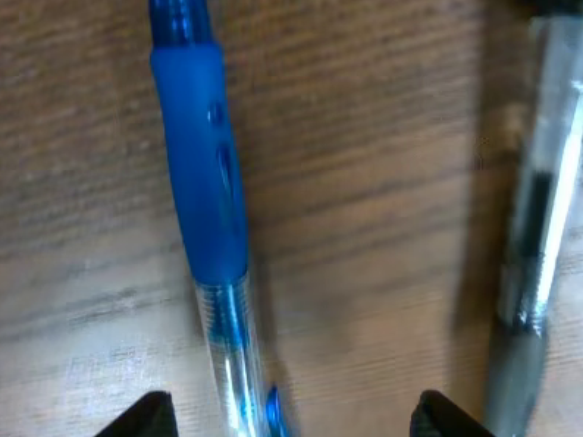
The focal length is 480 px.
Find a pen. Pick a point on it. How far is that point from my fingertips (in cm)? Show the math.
Where the fingertips would meet: pixel (297, 416), depth ≈ 9.5 cm
Pen: pixel (188, 53), depth ≈ 7.1 cm
Forward = object depth - fingertip depth = 7.1 - 9.5 = -2.4 cm
Right of the fingertips ≈ -1.6 cm
Down from the fingertips ≈ -6.3 cm
Total distance = √(forward² + right² + down²) = √((-2.4)² + (-1.6)² + (-6.3)²) = 6.9 cm
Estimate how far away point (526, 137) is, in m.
0.083
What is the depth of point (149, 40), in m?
0.078
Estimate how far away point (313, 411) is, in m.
0.116
